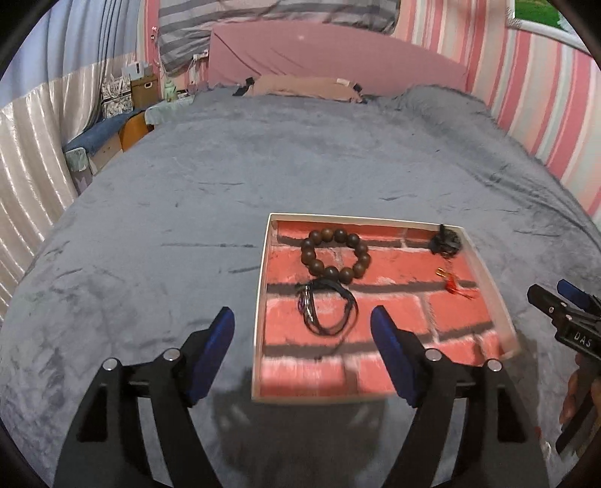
What is the true 3D distance from the point at 154,204 to the point at 251,129?
Close to 0.418 m.
Tell me if the point at 311,251 is beyond 0.4 m from the camera.
No.
How far is the point at 154,204 from me, looking through this camera?
Somewhere near 0.367 m.
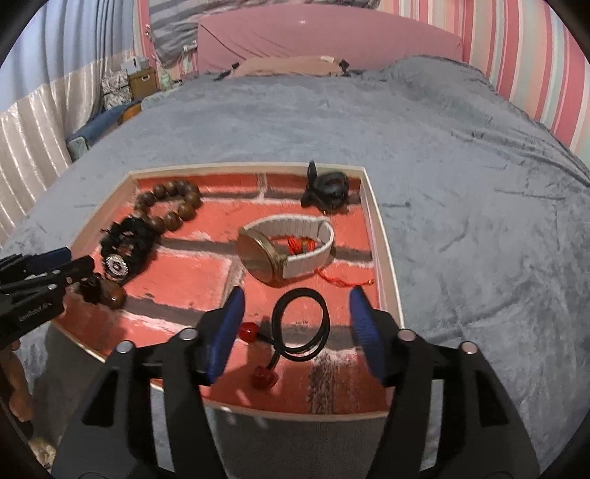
What is the true 3D distance from the point at 186,102 to the point at 259,370?
Close to 0.891 m.
Tell me if the point at 259,370 is beyond 0.3 m from the camera.
No.
How far is the point at 361,207 from me, looking through this camera?
Somewhere near 0.247 m.
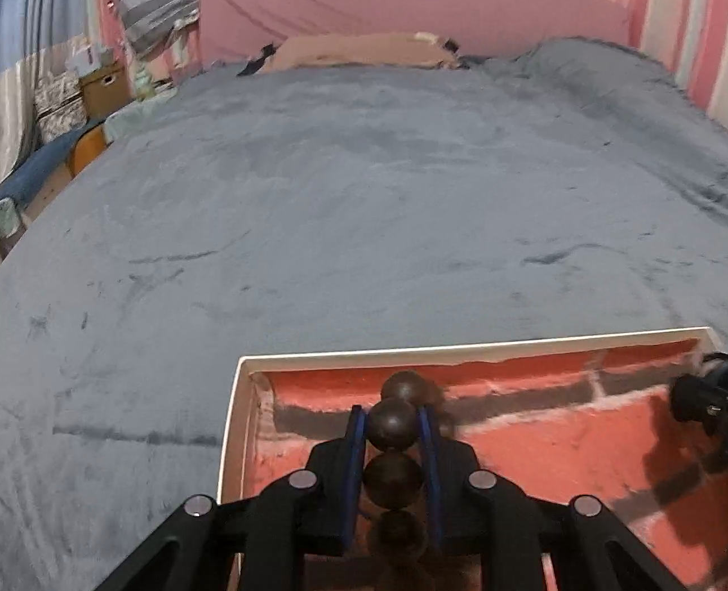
What is the true 3D distance from the point at 474,54 to the point at 525,240?
Close to 1.347 m.
Tell me if the point at 639,301 is beyond 0.11 m from the camera.
Yes.
How far is the point at 525,240 from me, looking through this camera?
Somewhere near 0.282 m.
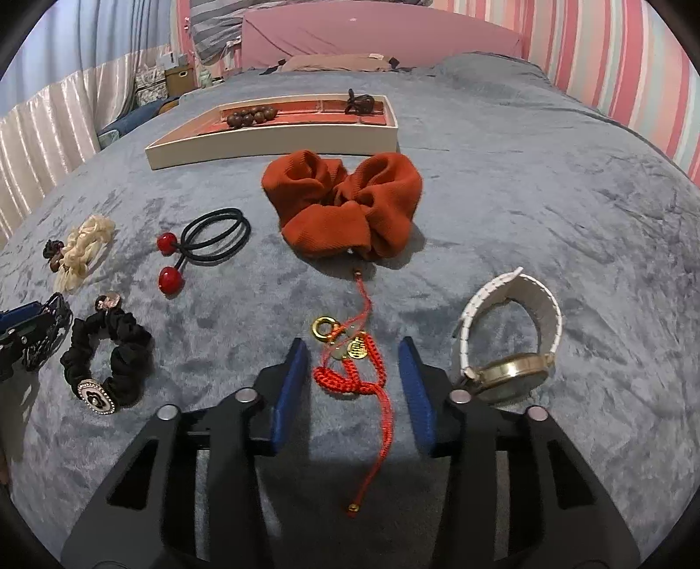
What is the true 3D distance from the point at 258,348 to the point at 275,484?
Close to 0.065 m.
Tell me if the point at 275,484 is beyond 0.2 m from the camera.
No.
How far is the point at 276,131 from me, looking through this camera?
Somewhere near 0.252 m.
